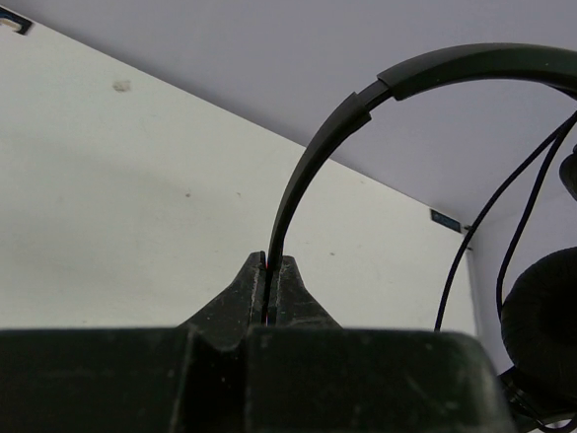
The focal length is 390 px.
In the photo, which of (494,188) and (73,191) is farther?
(494,188)

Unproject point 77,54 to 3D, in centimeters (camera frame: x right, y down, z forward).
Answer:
(-34.8, -26.7, 63.5)

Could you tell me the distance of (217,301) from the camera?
0.098m

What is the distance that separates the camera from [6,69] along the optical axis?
56.9 cm

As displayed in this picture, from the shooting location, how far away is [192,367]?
4.3 cm

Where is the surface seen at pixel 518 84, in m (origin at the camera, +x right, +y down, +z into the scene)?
(0.374, -0.215, 0.626)

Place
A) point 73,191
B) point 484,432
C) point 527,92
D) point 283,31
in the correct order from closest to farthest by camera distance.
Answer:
point 484,432, point 73,191, point 283,31, point 527,92

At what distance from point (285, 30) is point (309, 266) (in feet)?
1.281

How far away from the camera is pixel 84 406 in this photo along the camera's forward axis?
0.031 m

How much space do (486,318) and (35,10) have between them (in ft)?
3.524

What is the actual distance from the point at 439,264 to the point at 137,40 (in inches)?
29.60

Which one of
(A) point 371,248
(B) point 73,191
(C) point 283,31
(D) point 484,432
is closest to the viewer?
(D) point 484,432

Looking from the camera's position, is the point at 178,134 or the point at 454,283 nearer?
the point at 178,134

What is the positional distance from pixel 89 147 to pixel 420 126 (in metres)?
0.576

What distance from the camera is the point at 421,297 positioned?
2.631ft

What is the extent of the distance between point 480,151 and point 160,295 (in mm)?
655

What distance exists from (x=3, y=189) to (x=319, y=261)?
1.609ft

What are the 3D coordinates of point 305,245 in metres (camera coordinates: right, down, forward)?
(0.031, 0.052, 0.708)

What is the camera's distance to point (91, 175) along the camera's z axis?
56.7 centimetres

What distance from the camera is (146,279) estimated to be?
1.790 feet

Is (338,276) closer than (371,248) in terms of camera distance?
Yes

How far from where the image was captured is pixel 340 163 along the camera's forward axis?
0.849 meters

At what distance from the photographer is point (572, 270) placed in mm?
153
